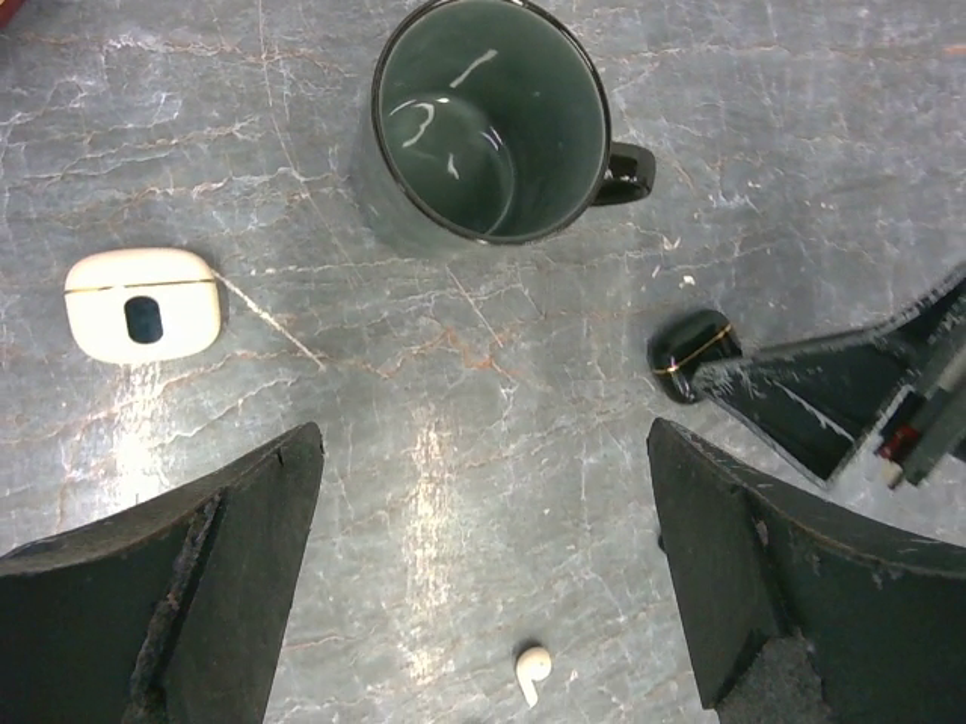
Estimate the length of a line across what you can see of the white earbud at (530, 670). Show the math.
Physical size ≈ 2.5 cm
Edges: (522, 691), (541, 648)
Apparent size = √((541 − 522)² + (691 − 648)²) = 47 px
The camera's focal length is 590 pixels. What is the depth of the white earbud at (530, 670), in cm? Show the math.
Distance = focal length × physical size ÷ apparent size = 590 × 2.5 ÷ 47 = 31.4 cm
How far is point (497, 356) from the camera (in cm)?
30.4
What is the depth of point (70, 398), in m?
0.240
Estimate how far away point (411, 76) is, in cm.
23.9
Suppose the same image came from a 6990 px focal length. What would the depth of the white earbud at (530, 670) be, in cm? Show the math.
Distance = focal length × physical size ÷ apparent size = 6990 × 2.5 ÷ 47 = 371.8 cm
